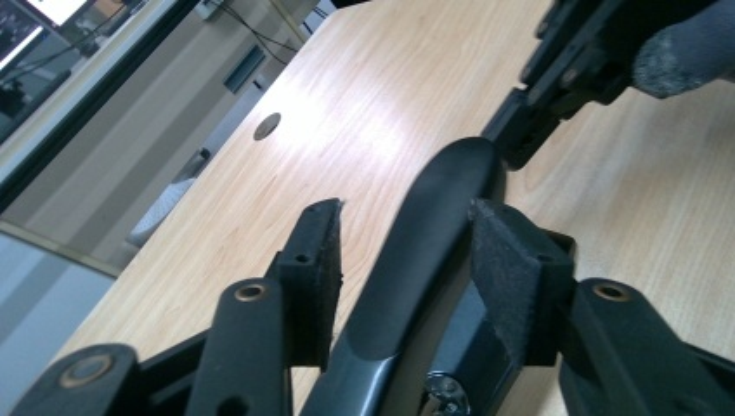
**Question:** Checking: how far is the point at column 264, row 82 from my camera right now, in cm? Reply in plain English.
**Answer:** From the lens, the point at column 264, row 82 is about 235 centimeters away.

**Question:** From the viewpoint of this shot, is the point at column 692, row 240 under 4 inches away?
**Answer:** nope

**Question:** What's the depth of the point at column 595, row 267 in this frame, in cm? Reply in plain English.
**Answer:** Seen from the camera, the point at column 595, row 267 lies at a depth of 19 centimeters.

